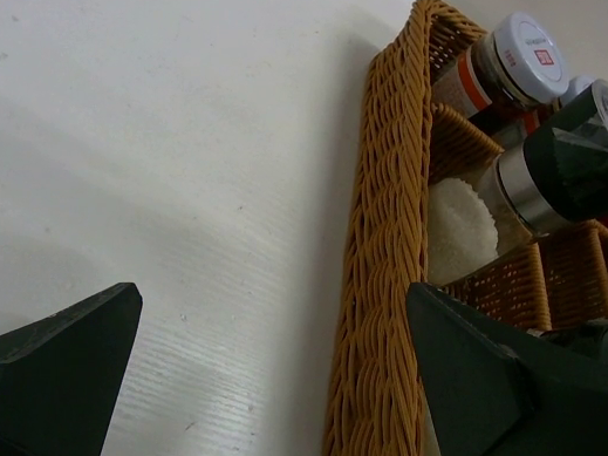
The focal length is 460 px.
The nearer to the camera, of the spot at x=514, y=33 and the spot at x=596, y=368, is the spot at x=596, y=368.
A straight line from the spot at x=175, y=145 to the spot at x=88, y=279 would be 3.4 inches long.
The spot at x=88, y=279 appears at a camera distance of 7.3 inches.
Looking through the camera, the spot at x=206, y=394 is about 7.6 inches away.
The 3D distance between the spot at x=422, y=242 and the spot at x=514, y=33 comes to 6.2 inches.
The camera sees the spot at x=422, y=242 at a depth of 8.8 inches.
